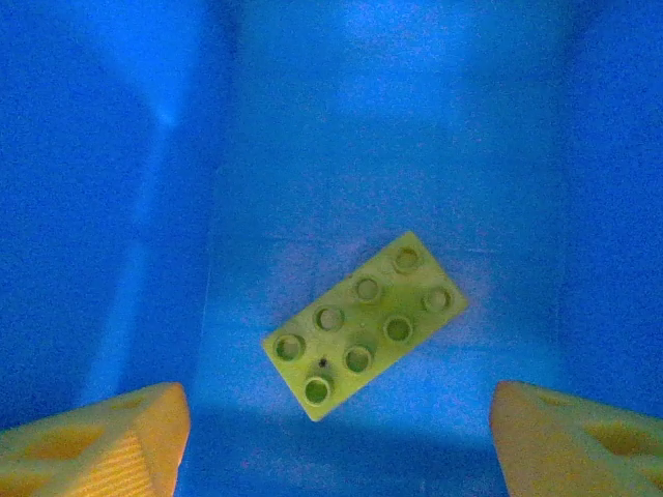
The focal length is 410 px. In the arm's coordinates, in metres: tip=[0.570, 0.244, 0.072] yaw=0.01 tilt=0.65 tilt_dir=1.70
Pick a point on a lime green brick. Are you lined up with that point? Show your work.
Lime green brick: at (329, 349)
Going straight down, the gripper lands at: (348, 383)
Offset right in the picture: about -0.006 m
Offset up in the picture: about 0.011 m
Picture right, in the arm's axes = (cos(yaw), sin(yaw)) = (cos(0.01), sin(0.01)) = (1.000, 0.010)
Picture up, in the arm's axes = (-sin(yaw), cos(yaw)) = (-0.010, 1.000)
Move = offset right * picture right + offset up * picture up = -0.006 * (1.000, 0.010) + 0.011 * (-0.010, 1.000) = (-0.006, 0.011) m
Goal = tip + move = (0.570, 0.244) + (-0.006, 0.011) = (0.564, 0.255) m
Distance to move = sqrt((-0.006)^2 + 0.011^2) = 0.013 m
Lined up (within 0.02 m)? 0.013 < 0.02, so yes
